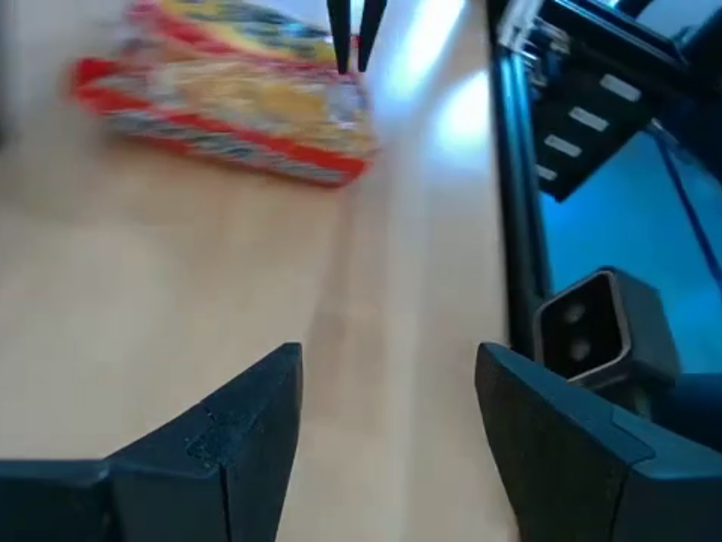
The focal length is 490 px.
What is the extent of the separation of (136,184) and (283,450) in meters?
0.16

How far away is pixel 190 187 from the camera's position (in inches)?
8.28

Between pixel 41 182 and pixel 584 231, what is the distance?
196.8cm

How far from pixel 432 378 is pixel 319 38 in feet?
0.62

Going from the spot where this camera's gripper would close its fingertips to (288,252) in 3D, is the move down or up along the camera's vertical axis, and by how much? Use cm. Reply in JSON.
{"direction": "up", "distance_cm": 2.8}

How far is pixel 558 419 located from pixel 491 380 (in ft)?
0.08

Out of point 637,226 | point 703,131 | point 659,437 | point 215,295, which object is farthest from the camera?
point 703,131

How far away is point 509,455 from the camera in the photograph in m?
0.09

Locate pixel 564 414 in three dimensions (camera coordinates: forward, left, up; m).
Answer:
(0.072, -0.030, -0.021)

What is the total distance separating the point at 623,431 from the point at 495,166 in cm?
27.5

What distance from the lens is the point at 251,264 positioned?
0.660ft

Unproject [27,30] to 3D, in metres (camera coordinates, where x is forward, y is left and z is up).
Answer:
(0.225, 0.159, 0.114)

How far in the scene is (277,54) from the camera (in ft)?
0.80

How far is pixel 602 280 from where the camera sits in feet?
0.66

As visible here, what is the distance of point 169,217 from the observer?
19.8cm

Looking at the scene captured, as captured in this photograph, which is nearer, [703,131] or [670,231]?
[670,231]

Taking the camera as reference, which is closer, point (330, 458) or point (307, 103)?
point (330, 458)

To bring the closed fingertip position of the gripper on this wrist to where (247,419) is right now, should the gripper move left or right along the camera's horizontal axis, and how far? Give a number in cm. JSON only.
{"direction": "left", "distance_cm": 2.2}

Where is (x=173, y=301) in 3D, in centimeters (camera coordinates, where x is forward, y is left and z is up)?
(17.8, 7.0, -1.1)

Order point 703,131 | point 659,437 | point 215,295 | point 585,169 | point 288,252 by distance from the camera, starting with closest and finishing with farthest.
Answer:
1. point 659,437
2. point 215,295
3. point 288,252
4. point 585,169
5. point 703,131

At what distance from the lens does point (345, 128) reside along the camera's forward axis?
234 mm

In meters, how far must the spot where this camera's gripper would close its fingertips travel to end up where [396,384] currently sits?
0.09

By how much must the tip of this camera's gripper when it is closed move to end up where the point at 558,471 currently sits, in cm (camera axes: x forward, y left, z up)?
(-3.7, -2.4, -1.0)

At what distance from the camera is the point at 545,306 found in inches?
8.88

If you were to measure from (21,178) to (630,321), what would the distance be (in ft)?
0.78

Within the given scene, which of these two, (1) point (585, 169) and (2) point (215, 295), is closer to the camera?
(2) point (215, 295)

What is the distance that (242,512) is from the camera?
0.06 meters
